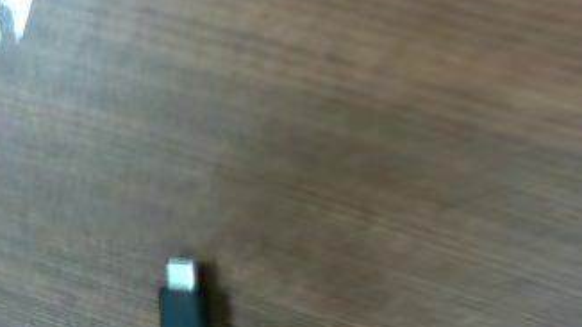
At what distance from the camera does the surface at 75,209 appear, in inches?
5.4 inches.
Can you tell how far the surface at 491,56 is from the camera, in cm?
12.6 centimetres.
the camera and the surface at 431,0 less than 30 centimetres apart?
Yes.
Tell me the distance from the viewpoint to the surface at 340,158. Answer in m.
0.131 metres.
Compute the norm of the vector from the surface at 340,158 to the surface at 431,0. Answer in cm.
3.9 centimetres.
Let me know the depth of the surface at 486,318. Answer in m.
0.131 metres.
